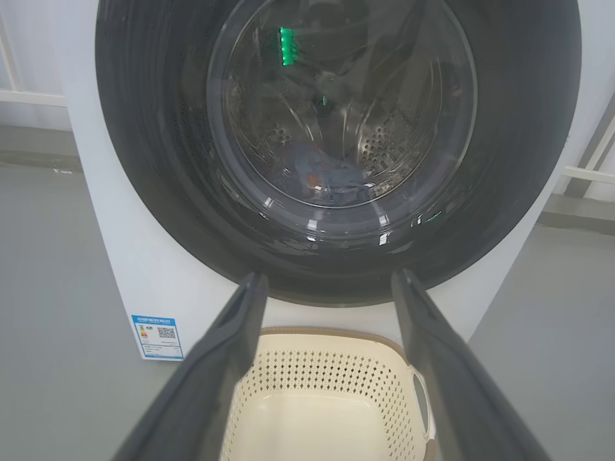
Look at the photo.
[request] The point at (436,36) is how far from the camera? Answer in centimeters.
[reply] Roughly 29.5 centimeters.
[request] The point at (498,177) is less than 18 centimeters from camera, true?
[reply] No.
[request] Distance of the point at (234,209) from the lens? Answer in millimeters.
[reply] Roughly 387 millimeters.
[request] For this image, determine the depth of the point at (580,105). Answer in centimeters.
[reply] Roughly 31.8 centimeters.
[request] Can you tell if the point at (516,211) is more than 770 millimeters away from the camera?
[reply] No.
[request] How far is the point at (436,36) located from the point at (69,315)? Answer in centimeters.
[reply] Roughly 78.9 centimeters.
